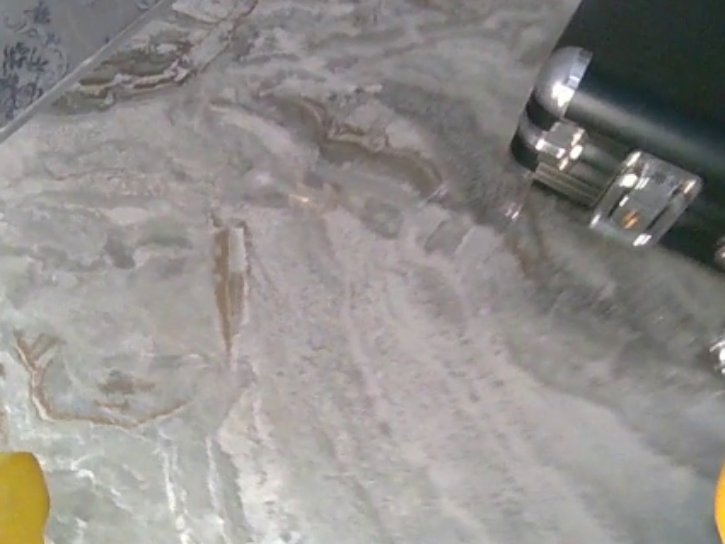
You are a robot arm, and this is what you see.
**Question:** How far from the camera would you say the point at (638, 283) is (cm)?
**Answer:** 25.8 cm

**Question:** Range to the point at (226, 140) (cm)?
**Answer:** 27.8 cm

**Question:** Measure the straight-line distance from the point at (226, 140) to the point at (671, 157). Report lengths in cm.
**Answer:** 17.1 cm

